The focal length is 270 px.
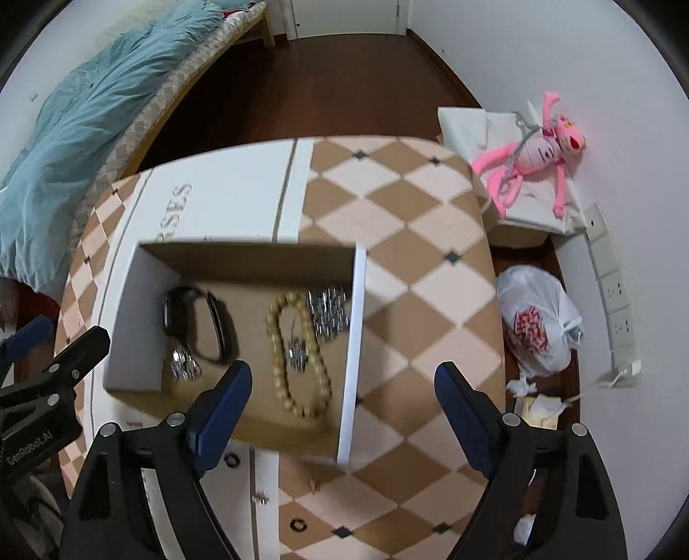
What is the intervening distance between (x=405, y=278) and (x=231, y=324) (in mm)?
151

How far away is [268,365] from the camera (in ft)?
0.651

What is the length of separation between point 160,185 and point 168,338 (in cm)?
21.8

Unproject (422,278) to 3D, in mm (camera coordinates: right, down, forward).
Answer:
(67, -13, 216)

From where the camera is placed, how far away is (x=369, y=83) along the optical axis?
39.95 inches

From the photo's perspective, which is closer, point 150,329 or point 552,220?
point 150,329

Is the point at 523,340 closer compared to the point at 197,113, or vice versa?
the point at 523,340

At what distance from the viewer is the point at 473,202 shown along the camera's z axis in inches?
9.35

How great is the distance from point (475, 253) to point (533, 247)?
65.2cm

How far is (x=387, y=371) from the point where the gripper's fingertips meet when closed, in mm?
77

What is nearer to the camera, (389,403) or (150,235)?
(389,403)

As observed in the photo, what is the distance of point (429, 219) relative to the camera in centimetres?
23.3

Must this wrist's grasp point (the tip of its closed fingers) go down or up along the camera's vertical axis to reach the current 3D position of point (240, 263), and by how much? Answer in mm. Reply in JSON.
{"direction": "up", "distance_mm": 58}

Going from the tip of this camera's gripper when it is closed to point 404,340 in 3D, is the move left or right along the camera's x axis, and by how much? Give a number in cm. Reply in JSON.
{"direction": "right", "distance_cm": 4.7}

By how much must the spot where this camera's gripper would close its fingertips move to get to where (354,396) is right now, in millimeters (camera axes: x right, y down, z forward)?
(5, 14, -6)

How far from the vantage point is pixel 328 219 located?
0.238m

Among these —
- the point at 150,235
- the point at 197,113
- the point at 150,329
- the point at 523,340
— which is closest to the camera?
the point at 150,329

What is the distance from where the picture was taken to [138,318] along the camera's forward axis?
16.8cm

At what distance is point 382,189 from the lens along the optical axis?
0.246 meters

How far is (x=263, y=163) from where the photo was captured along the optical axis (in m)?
0.268

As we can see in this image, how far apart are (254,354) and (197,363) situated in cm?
5.6

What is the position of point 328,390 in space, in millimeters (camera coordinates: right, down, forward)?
(-10, 72, 187)

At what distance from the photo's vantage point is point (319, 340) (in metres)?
0.200

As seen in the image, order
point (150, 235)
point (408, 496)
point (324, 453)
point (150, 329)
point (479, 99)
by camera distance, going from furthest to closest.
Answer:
point (479, 99)
point (150, 235)
point (150, 329)
point (408, 496)
point (324, 453)

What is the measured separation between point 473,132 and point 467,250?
2.046ft

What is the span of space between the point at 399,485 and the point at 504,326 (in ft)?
1.739

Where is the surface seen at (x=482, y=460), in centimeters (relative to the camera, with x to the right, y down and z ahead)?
(4.3, 5.1, 6.1)
